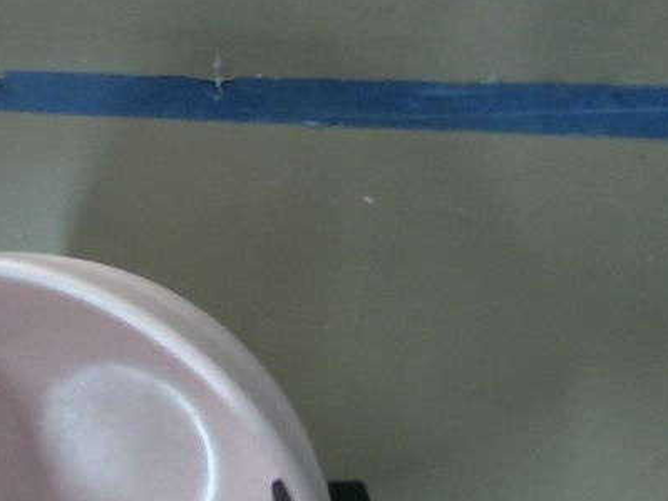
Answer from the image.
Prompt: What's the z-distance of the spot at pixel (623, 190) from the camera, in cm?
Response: 15.5

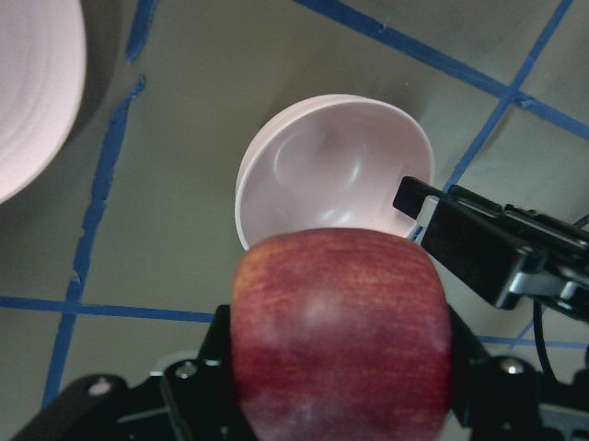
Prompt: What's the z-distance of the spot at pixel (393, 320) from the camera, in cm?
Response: 11.9

